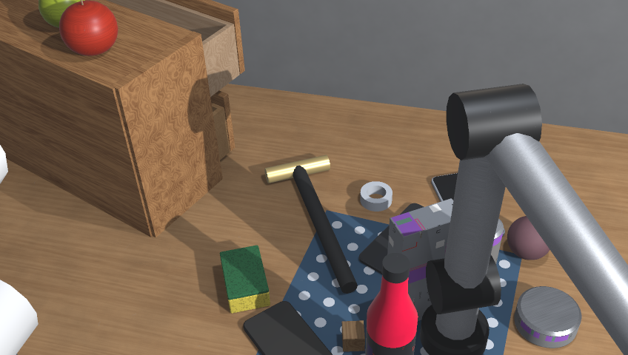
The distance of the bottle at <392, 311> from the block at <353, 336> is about 16.0 centimetres.
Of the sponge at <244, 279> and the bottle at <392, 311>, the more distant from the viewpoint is the sponge.
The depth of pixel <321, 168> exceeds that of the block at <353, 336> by 27.8 centimetres.
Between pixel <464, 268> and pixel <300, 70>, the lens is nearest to pixel <464, 268>.
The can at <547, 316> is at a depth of 97.2 centimetres.
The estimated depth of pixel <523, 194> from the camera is 70.7 centimetres.
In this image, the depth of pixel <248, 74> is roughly 148.4 centimetres.
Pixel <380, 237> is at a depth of 112.6 centimetres.
